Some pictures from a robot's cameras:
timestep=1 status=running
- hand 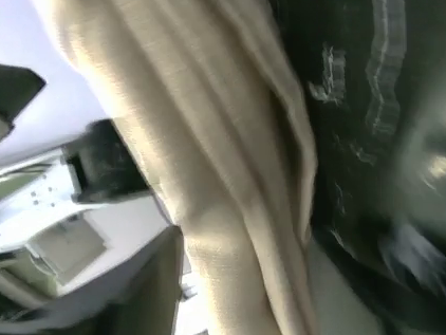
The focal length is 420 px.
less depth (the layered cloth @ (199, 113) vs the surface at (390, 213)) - the surface at (390, 213)
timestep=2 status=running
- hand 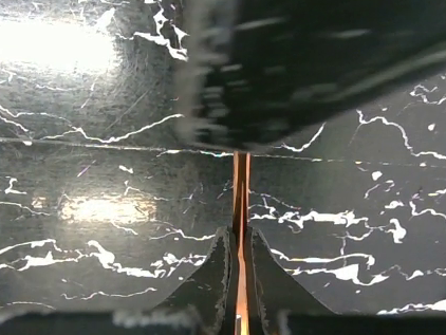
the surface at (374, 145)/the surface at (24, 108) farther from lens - the surface at (374, 145)
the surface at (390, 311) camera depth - 332 mm
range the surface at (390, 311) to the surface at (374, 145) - 152 mm
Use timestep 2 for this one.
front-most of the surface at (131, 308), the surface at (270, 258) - the surface at (270, 258)
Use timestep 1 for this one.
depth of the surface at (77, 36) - 115 mm
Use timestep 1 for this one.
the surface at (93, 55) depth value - 116 mm
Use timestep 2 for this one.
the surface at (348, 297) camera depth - 318 mm
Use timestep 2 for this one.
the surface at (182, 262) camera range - 281 mm
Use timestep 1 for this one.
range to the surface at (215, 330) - 148 mm
